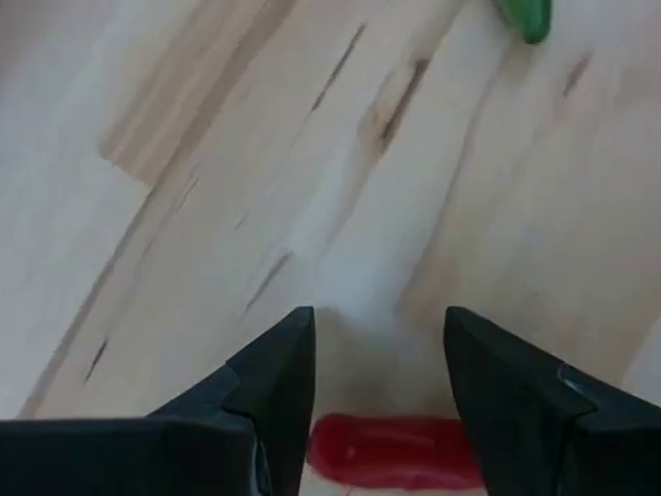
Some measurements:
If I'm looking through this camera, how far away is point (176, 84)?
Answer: 13.0 centimeters.
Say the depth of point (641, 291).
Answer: 10.0 centimeters.
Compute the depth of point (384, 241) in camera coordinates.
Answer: 11.3 centimeters.
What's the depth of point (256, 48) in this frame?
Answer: 12.6 centimeters.
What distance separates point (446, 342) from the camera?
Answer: 10.2 centimeters.
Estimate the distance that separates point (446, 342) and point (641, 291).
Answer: 4.6 centimeters.
